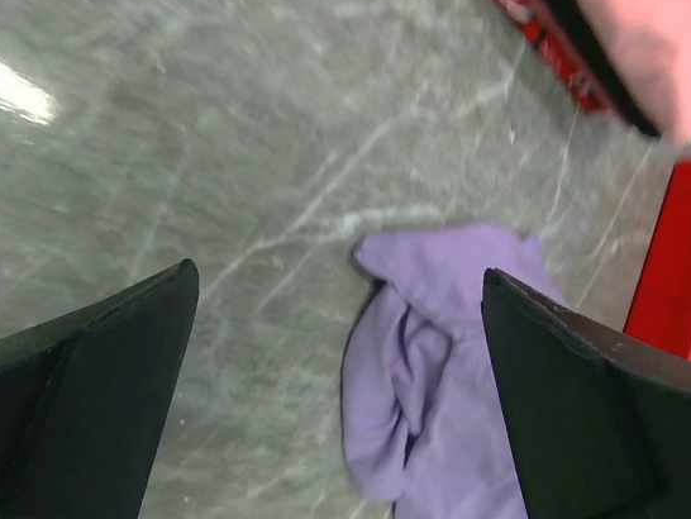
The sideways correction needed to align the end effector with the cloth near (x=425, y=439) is 51 millimetres right.
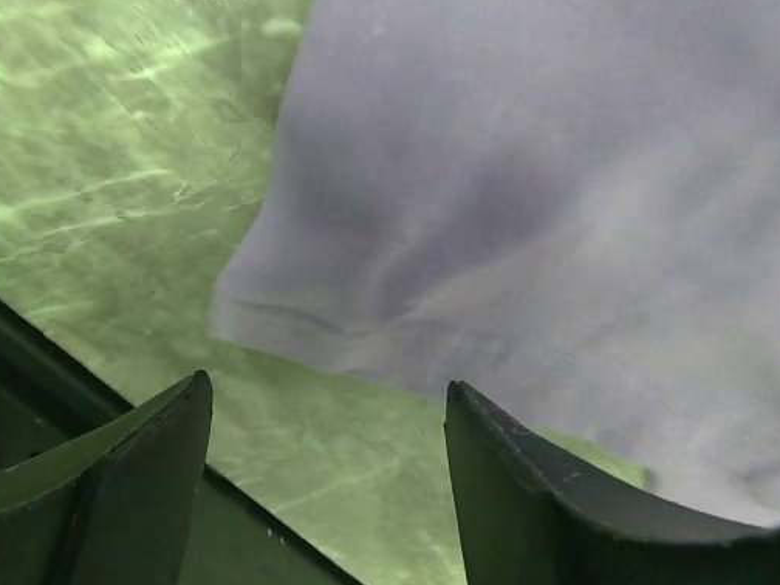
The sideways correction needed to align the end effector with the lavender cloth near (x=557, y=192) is 53 millimetres right.
